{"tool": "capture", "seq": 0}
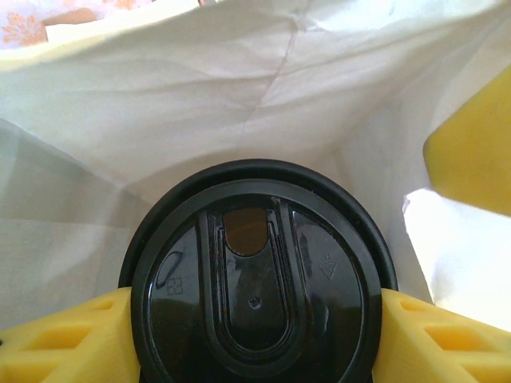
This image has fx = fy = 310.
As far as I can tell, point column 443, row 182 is 0.08 metres from the camera.
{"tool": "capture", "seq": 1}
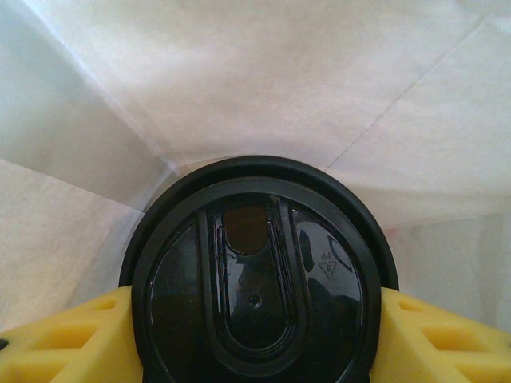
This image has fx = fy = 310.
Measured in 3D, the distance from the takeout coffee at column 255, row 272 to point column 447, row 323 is 0.05 metres.
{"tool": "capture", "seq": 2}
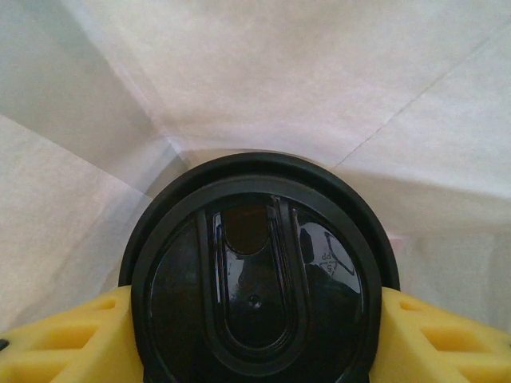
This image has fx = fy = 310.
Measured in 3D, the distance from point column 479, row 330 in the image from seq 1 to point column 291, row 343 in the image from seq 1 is 0.04 metres.
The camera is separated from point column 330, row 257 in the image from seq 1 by 0.09 metres.
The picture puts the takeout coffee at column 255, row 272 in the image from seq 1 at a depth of 0.09 metres.
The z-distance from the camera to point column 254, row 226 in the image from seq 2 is 0.09 metres.
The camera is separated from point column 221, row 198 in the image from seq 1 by 0.09 metres.
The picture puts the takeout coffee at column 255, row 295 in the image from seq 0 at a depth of 0.09 metres.
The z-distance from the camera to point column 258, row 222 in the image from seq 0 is 0.09 metres.
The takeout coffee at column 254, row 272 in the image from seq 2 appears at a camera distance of 0.09 metres.
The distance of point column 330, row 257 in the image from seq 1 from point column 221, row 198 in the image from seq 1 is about 0.04 metres.
